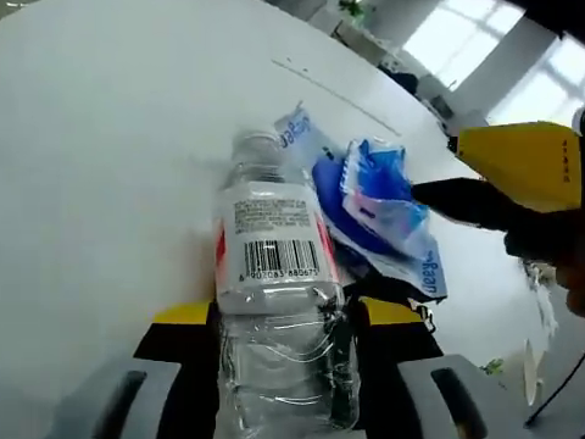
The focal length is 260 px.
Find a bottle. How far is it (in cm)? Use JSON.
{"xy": [274, 257], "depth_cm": 9.7}
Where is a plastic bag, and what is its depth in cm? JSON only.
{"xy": [374, 184], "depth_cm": 23.9}
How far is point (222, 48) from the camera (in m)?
0.318
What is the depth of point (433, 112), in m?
2.027
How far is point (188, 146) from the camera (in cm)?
18.3
